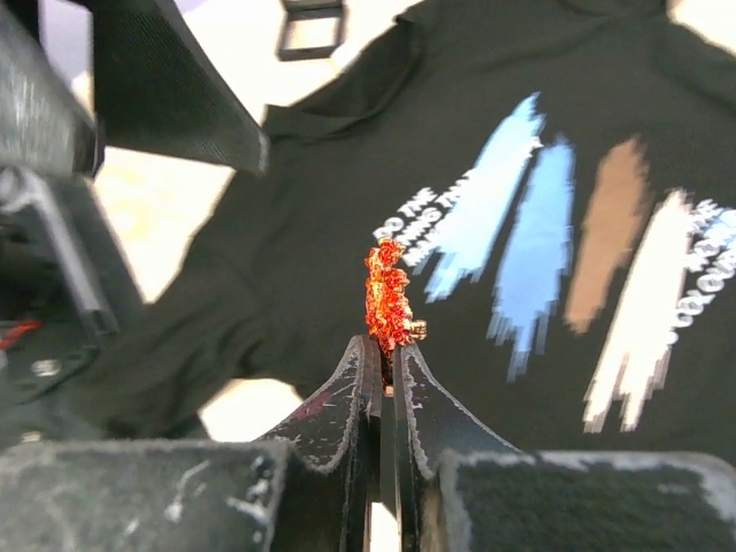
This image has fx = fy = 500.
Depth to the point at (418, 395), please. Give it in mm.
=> 98 millimetres, roughly.
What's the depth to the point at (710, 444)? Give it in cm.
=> The camera is 29.7 centimetres from the point at (710, 444).
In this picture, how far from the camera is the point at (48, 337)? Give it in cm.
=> Estimated at 42.9 centimetres.
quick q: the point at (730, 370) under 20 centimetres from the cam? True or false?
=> false
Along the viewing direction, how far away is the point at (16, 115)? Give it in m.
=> It's 0.111 metres away.
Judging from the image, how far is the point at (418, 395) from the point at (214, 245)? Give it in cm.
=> Somewhere around 36.1 centimetres.
